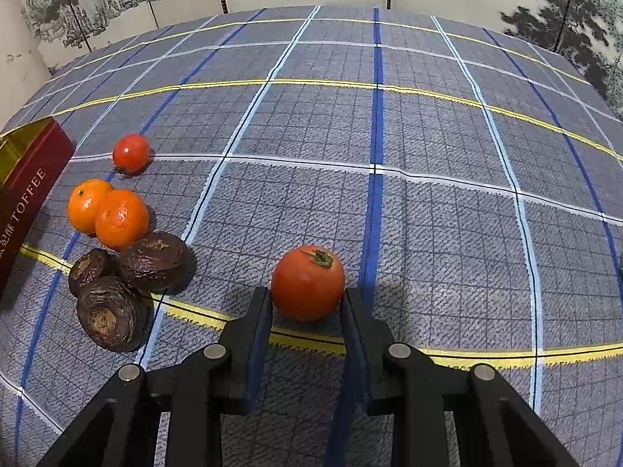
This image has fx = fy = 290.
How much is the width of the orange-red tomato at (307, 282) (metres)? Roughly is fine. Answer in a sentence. The breadth of the orange-red tomato at (307, 282) is about 0.03 metres.
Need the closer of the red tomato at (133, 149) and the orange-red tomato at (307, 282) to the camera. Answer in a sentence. The red tomato at (133, 149) and the orange-red tomato at (307, 282) differ in depth, and the closer of them is the orange-red tomato.
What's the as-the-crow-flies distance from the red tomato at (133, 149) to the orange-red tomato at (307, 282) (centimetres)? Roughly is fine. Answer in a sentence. As the crow flies, the red tomato at (133, 149) to the orange-red tomato at (307, 282) is 17 centimetres.
